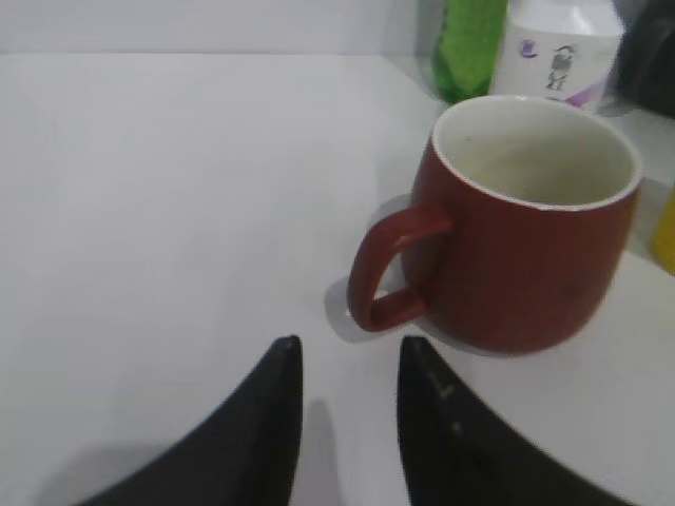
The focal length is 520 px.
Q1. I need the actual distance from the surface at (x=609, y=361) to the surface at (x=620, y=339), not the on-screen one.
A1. 1.5 cm

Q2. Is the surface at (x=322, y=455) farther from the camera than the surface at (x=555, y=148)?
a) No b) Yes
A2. a) No

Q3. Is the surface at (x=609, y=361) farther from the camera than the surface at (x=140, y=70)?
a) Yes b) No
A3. b) No

